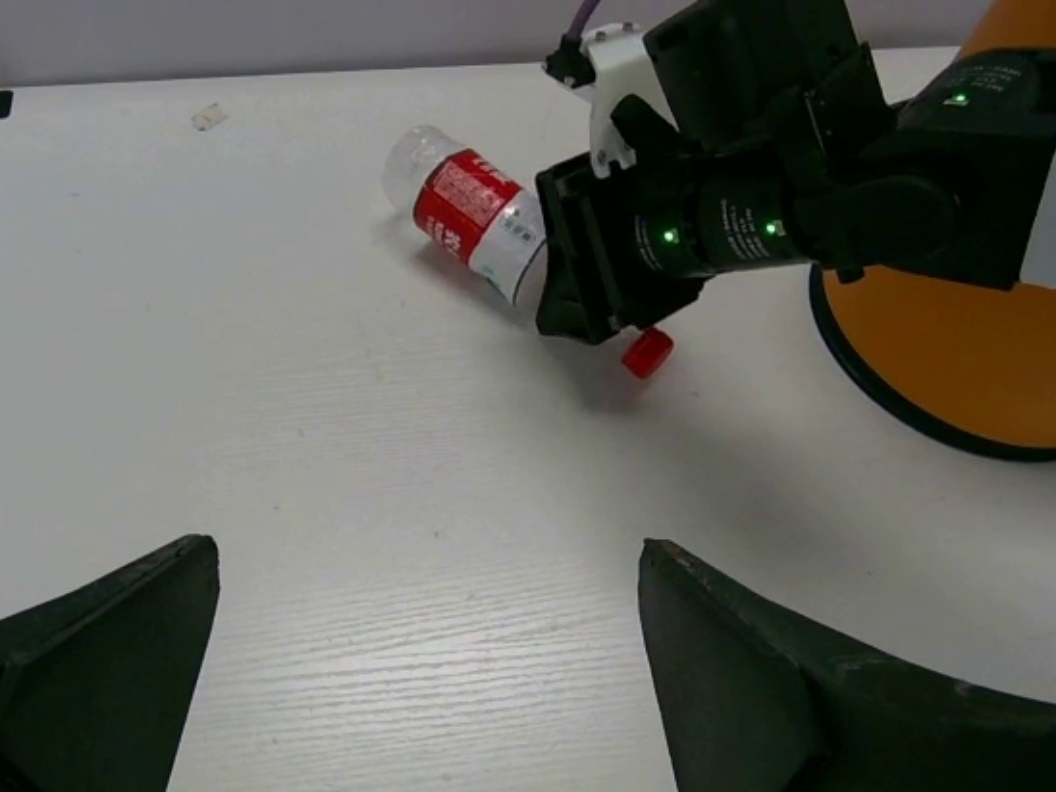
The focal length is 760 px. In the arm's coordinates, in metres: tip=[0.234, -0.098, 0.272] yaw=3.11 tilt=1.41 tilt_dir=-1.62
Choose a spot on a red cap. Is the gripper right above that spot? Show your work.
Red cap: at (652, 347)
Spot straight below the gripper: (394, 765)
Offset right in the image ≈ 0.149 m
Offset up in the image ≈ 0.243 m
Image right, in the arm's axes = (cos(yaw), sin(yaw)) = (cos(3.11), sin(3.11)) = (-1.000, 0.032)
Image up, in the arm's axes = (-sin(yaw), cos(yaw)) = (-0.032, -1.000)
Move = offset right × image right + offset up × image up = 0.149 × (-1.000, 0.032) + 0.243 × (-0.032, -1.000) = (-0.157, -0.238) m
New position = tip + move = (0.234, -0.098) + (-0.157, -0.238) = (0.077, -0.336) m
Length of the move = √((-0.157)² + (-0.238)²) = 0.285 m
Lined up (within 0.02 m)? 0.285 ≥ 0.02, so no
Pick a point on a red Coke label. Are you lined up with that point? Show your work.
Red Coke label: at (463, 197)
Spot straight below the gripper: (394, 765)
Offset right in the image ≈ 0.028 m
Offset up in the image ≈ 0.332 m
Image right, in the arm's axes = (cos(yaw), sin(yaw)) = (cos(3.11), sin(3.11)) = (-1.000, 0.032)
Image up, in the arm's axes = (-sin(yaw), cos(yaw)) = (-0.032, -1.000)
Move = offset right × image right + offset up × image up = 0.028 × (-1.000, 0.032) + 0.332 × (-0.032, -1.000) = (-0.039, -0.331) m
New position = tip + move = (0.234, -0.098) + (-0.039, -0.331) = (0.195, -0.429) m
Length of the move = √((-0.039)² + (-0.331)²) = 0.333 m
Lined up (within 0.02 m)? 0.333 ≥ 0.02, so no
